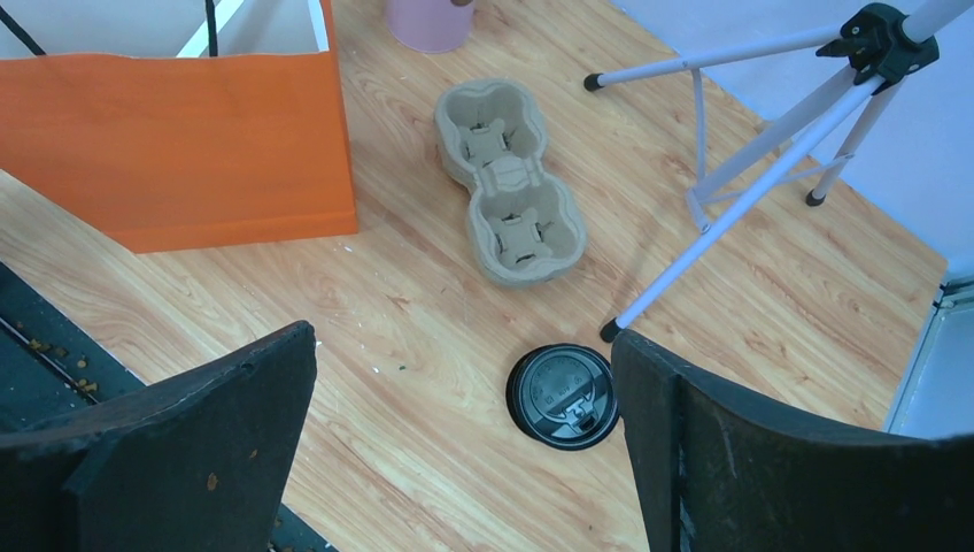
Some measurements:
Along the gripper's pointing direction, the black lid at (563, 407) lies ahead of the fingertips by 0.108 m.
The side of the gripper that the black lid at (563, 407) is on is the right.
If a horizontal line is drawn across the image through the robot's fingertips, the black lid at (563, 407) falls below it.
